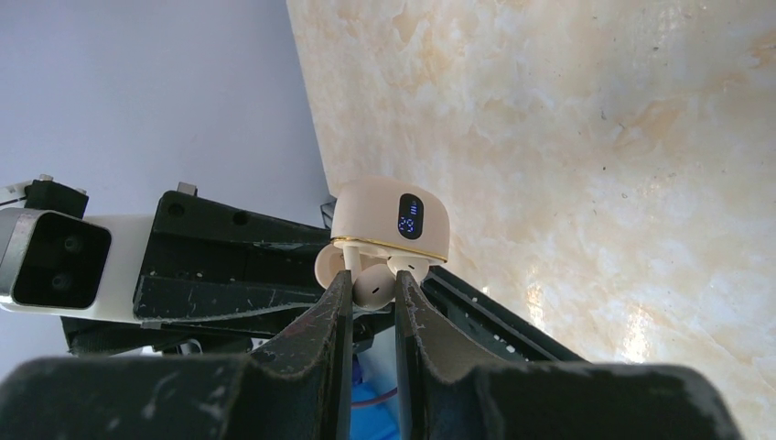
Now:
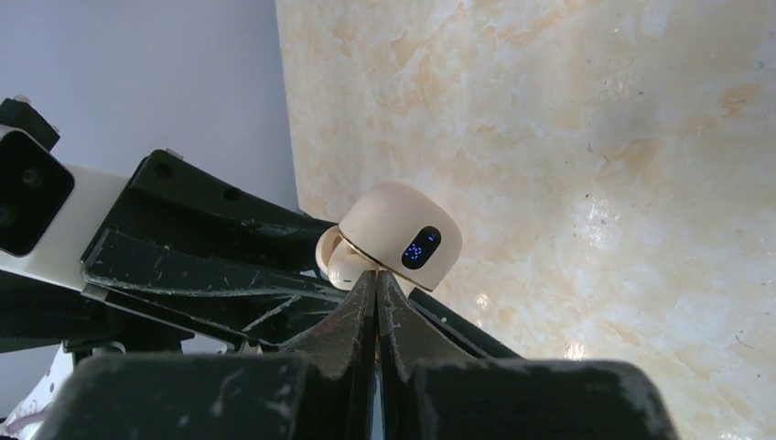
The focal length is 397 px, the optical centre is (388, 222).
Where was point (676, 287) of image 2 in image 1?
[708, 264]
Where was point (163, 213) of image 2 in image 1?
moved
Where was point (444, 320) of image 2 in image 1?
[475, 300]
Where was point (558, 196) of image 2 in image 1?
[574, 170]
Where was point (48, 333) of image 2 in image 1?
moved
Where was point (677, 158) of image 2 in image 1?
[701, 120]
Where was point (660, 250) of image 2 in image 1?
[688, 225]
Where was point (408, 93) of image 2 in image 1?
[415, 70]
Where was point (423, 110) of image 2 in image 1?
[431, 87]
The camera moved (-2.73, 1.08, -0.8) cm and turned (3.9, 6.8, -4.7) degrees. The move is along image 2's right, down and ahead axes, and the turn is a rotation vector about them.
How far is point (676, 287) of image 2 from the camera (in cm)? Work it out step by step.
Same point in image 1: (708, 264)
Lens distortion: small
Corrected for the turn = (708, 264) rotated by (-3.9, -6.8, 4.7) degrees = (635, 310)
Shift in x = 635 - 676 = -41 px
Pixels from centre = 635 - 388 = 247 px
Depth = (focal length * move right - pixels from centre * move ahead) / shift = (397 * (-2.73) - 247 * (-0.8)) / (-41) = (-1083.81 - (-197.6)) / (-41) = -886.21 / (-41) = 21.6 cm
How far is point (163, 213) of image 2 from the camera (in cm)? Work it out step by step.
Same point in image 1: it moved, so can't triangulate
Estimated depth ~ 18.8 cm
